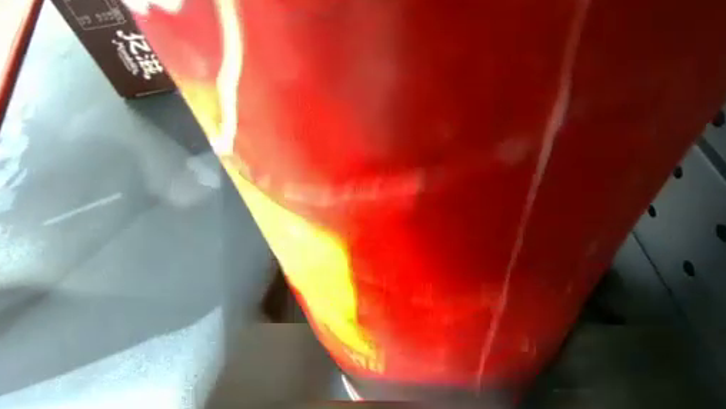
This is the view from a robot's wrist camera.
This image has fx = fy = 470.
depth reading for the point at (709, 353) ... 15 cm
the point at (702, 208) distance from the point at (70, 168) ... 28 cm
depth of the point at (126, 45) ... 24 cm
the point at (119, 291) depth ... 21 cm
